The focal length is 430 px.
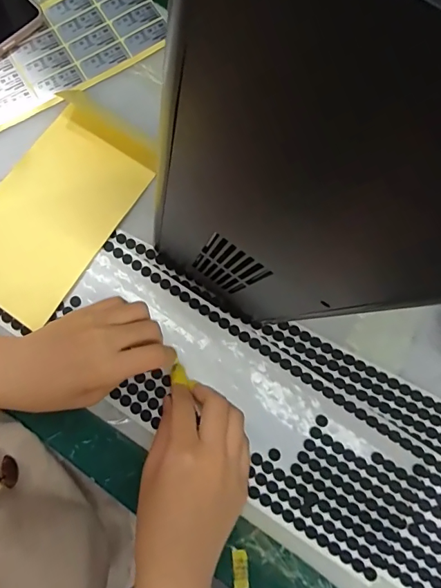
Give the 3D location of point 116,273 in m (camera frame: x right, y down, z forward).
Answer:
(-0.101, -0.022, 0.397)

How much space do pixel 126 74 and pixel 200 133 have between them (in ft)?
0.427

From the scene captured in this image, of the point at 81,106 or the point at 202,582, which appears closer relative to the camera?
the point at 202,582

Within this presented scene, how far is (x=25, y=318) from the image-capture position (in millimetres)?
370

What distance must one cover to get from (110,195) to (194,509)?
0.269m

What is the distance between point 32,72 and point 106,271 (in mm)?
233

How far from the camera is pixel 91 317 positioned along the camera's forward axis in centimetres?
33.4

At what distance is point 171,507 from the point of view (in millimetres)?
317

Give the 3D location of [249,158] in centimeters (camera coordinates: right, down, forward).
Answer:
(2.5, -13.1, 39.8)

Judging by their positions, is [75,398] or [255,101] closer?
[75,398]

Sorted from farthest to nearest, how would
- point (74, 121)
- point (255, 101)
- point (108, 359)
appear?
1. point (74, 121)
2. point (255, 101)
3. point (108, 359)

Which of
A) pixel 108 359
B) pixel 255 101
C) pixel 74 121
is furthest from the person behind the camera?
pixel 74 121

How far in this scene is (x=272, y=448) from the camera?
407 millimetres

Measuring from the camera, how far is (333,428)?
418 millimetres

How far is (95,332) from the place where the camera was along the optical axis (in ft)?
1.061

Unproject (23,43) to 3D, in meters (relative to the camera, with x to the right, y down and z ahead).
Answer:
(-0.214, -0.273, 0.397)

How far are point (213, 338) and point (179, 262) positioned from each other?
7.7 centimetres

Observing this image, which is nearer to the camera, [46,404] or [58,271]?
[46,404]

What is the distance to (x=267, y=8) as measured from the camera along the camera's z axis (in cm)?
30.6

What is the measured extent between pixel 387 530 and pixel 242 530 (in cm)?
11.9

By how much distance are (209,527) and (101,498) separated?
0.175 meters

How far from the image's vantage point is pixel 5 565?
0.808 ft

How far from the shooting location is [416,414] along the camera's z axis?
0.437 metres
